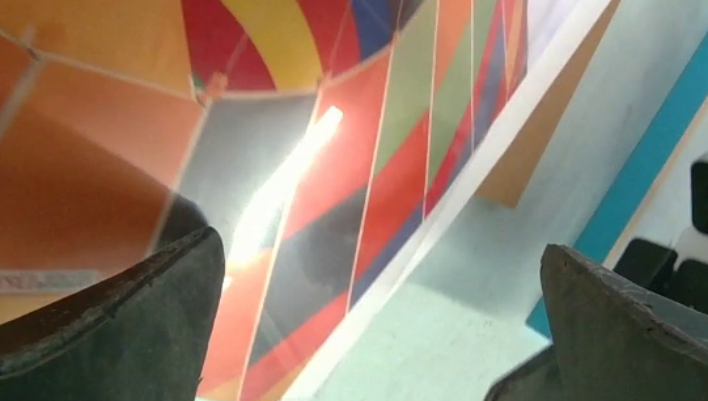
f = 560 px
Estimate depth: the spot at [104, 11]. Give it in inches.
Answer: 4.4 inches.
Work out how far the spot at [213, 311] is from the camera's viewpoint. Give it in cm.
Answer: 15.3 centimeters, roughly.
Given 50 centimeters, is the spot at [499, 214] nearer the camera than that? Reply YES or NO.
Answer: YES
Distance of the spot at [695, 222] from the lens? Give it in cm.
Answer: The camera is 25.9 centimeters from the spot at [695, 222].
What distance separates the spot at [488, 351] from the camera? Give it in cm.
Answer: 32.1 centimeters from the camera.
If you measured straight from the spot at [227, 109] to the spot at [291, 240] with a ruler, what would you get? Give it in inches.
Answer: Roughly 2.0 inches.
